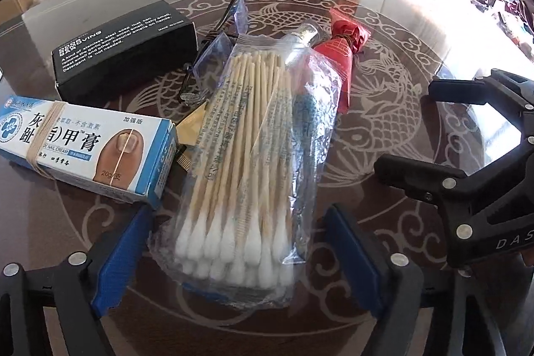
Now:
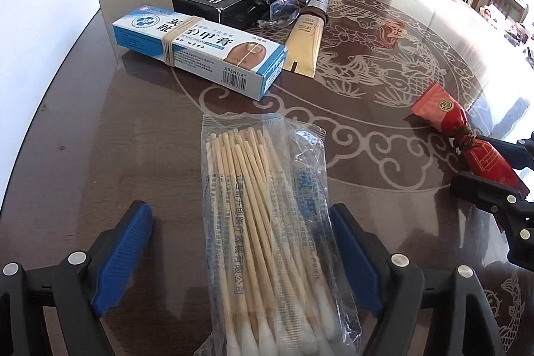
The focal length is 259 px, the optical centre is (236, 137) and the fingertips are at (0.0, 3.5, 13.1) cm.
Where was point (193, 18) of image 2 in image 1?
[55, 106]
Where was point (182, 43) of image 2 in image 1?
[46, 161]
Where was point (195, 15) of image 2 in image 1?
[58, 98]
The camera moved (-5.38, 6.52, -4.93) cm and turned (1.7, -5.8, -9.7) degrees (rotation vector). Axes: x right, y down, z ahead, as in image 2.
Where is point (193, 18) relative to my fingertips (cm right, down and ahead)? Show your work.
In image 1: (55, 106)
Lens distortion: too large to triangulate
Depth ≈ 18.9 cm
Right of the camera ≈ -3.4 cm
Down from the camera ≈ -9.5 cm
Offset = (right, down, depth) - fingertips = (-3.4, -9.5, 18.9) - (0.0, 3.5, 13.1) = (-3.4, -13.0, 5.8) cm
Would closing now pinch that exact spot? no
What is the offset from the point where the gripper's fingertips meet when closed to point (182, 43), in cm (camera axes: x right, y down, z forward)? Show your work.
In image 1: (46, 161)
Lens distortion: too large to triangulate
Depth ≈ 16.7 cm
Right of the camera ≈ -3.7 cm
Down from the camera ≈ -6.4 cm
Offset = (right, down, depth) - fingertips = (-3.7, -6.4, 16.7) - (0.0, 3.5, 13.1) = (-3.7, -9.9, 3.6) cm
Would closing now pinch that exact spot? no
